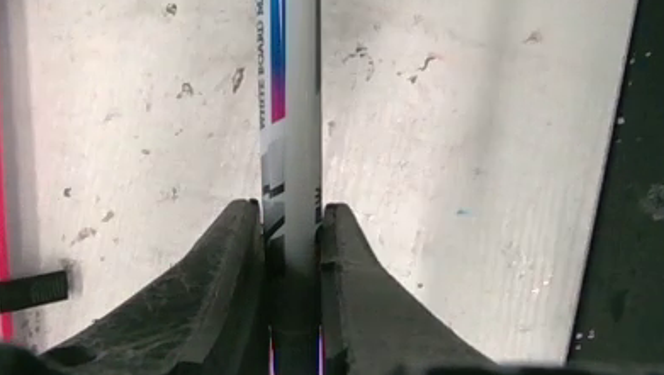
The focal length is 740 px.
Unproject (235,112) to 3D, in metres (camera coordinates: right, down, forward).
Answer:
(-0.042, -0.033, 0.317)

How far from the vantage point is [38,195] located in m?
0.330

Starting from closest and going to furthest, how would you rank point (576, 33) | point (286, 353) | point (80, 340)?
point (80, 340), point (286, 353), point (576, 33)

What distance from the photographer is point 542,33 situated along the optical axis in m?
0.299

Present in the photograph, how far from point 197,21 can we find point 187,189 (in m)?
0.074

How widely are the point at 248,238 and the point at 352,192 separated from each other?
0.628 ft

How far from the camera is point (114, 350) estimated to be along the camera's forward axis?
0.249 feet

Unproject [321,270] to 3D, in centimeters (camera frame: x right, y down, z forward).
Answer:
(-0.2, 1.2, 10.9)

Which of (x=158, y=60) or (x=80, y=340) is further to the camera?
(x=158, y=60)

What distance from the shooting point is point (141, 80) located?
323 millimetres

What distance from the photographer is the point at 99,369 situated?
0.069 meters

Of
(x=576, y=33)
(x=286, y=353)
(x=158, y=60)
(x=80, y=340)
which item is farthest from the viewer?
(x=158, y=60)

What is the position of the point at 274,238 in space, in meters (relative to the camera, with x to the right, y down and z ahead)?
(-0.010, 0.008, 0.121)

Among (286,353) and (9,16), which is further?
(9,16)

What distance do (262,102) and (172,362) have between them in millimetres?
54

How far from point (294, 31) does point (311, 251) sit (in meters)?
0.036

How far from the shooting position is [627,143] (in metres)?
0.295

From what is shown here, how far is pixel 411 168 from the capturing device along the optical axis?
1.006 ft

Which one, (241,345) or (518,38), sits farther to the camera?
(518,38)

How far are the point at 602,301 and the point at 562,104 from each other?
0.080 metres

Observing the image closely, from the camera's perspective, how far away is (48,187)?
0.329 m

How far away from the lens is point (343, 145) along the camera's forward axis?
31.1 centimetres

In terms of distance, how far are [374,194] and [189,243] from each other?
0.083 meters
